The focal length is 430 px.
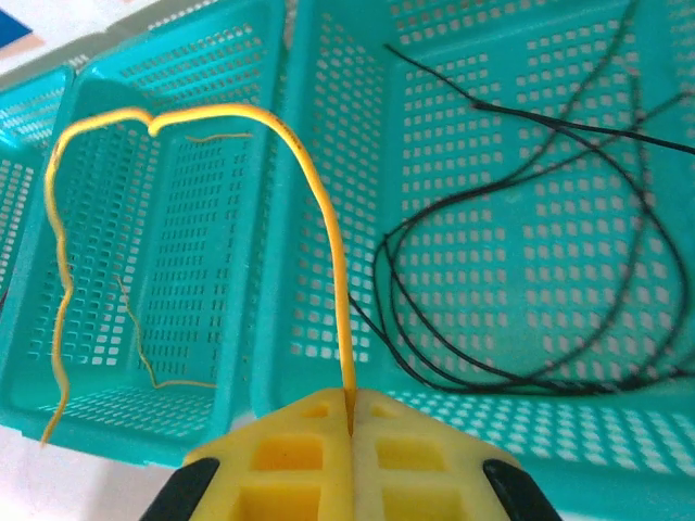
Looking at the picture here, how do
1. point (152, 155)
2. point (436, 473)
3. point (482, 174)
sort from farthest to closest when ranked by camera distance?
point (152, 155) > point (482, 174) > point (436, 473)

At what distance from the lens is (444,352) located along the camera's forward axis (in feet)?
0.971

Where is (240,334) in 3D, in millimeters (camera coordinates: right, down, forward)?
(-62, 44, 253)

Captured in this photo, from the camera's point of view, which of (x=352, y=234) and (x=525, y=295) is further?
(x=352, y=234)

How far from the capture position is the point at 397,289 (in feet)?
1.052

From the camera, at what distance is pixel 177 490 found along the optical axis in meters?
0.057

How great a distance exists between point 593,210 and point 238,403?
25.4 centimetres

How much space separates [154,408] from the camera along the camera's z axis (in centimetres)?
33.3

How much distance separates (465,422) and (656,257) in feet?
0.503

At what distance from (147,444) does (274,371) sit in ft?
0.331

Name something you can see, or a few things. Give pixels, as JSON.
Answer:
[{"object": "thin tan wire", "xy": [139, 351]}, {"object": "yellow cable", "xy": [316, 187]}]

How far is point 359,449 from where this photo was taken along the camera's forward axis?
67mm

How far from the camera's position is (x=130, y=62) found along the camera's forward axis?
411 millimetres

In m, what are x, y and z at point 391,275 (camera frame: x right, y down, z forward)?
(0.035, 0.011, 0.320)

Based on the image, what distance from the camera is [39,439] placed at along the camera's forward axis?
312 mm

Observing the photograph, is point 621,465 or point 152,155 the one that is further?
point 152,155

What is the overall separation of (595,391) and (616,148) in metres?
0.157

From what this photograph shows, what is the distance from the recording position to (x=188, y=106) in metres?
0.454
